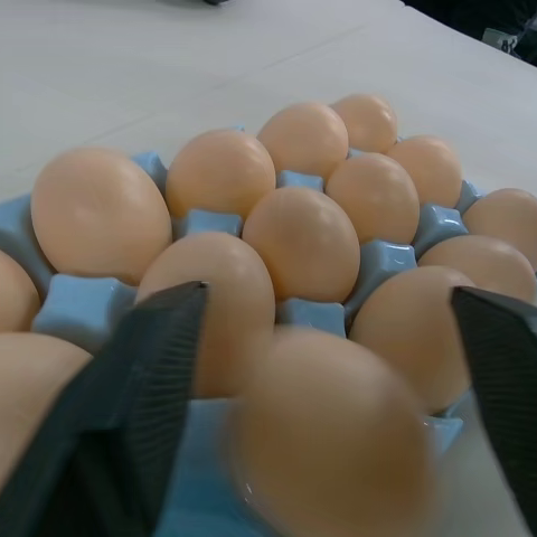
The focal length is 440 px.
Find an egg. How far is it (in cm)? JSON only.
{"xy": [101, 215], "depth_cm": 12.2}
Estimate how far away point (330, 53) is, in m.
0.384
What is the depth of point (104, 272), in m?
0.126
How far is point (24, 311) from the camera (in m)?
0.114
